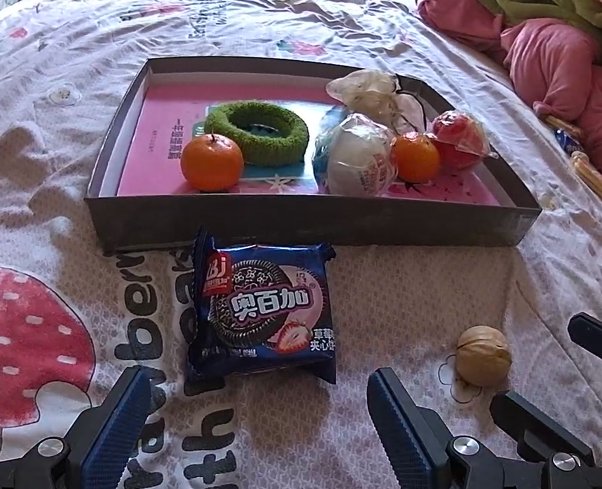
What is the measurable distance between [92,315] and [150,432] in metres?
0.061

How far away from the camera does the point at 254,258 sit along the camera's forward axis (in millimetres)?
159

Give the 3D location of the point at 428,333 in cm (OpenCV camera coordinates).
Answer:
(7.1, 4.7, 18.6)

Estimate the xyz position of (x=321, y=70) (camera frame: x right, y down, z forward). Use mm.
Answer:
(26, -185, 355)

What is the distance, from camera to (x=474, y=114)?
417 mm

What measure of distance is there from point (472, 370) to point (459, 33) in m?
0.971

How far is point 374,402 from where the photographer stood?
106 millimetres

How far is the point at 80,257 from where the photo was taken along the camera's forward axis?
16.7 centimetres

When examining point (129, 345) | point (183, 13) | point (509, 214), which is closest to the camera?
point (129, 345)

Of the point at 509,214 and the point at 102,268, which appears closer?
the point at 102,268

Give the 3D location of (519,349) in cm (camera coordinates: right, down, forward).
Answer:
(13.8, 6.1, 19.0)

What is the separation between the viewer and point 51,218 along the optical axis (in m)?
0.190

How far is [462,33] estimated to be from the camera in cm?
79.8

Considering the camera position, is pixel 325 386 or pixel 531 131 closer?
pixel 325 386

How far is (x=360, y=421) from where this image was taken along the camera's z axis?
14.7 cm

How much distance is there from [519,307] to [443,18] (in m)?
0.929

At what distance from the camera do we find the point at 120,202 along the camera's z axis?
0.161 m

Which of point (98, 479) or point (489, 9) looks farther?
point (489, 9)

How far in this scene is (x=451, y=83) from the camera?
49.1 centimetres

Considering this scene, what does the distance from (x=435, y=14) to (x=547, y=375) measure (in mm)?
992

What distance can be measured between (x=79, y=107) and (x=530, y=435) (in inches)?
15.33

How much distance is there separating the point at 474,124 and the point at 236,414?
0.257 m

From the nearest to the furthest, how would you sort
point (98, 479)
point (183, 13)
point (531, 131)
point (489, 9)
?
point (98, 479) < point (531, 131) < point (183, 13) < point (489, 9)
